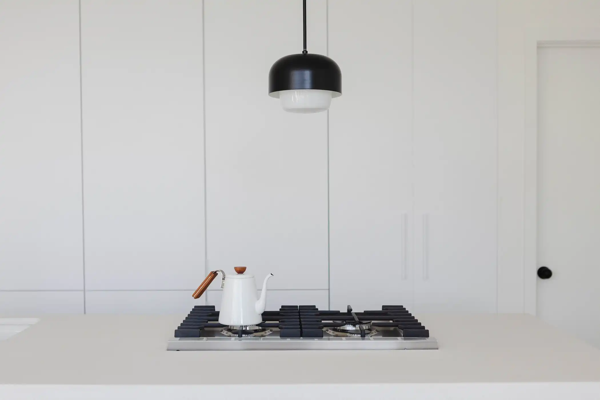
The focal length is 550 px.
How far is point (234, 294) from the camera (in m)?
1.631
